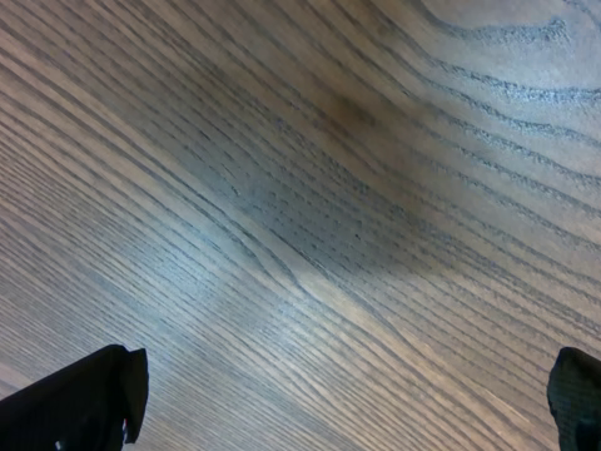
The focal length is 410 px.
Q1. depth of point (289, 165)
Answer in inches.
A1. 6.2 in

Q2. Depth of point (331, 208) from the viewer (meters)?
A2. 0.160 m

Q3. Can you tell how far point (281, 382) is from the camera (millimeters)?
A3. 203 mm

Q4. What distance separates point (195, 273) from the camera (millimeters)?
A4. 184 mm

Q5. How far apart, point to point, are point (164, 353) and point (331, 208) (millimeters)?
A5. 116 mm

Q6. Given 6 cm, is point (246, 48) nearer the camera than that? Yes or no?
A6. no

